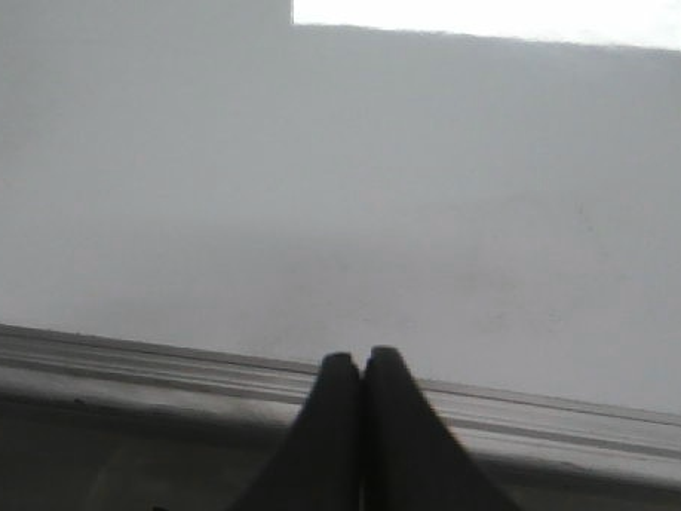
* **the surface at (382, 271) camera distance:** 210 mm
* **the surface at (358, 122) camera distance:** 217 mm
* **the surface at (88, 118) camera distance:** 223 mm
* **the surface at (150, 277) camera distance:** 215 mm
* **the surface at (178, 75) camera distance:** 224 mm
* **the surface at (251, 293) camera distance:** 212 mm
